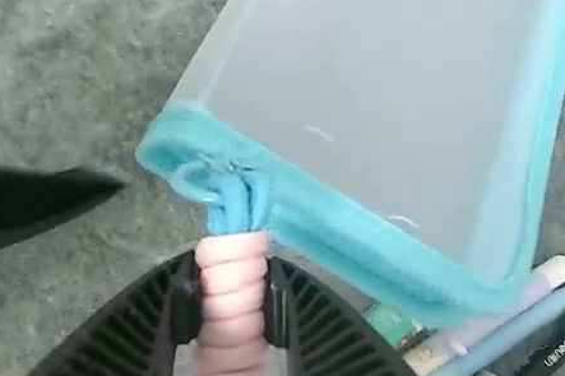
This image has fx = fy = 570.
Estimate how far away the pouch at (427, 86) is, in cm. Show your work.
Actual size ≈ 16.9 cm
Opposite edges: (202, 41), (559, 113)
Size in the image = √((559 − 202)² + (113 − 41)²) = 364 px
Distance = focal length × actual size / size in the image = 570 × 16.9 / 364 = 26.5 cm
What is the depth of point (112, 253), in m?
0.24
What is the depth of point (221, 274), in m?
0.12
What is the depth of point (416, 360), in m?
0.25
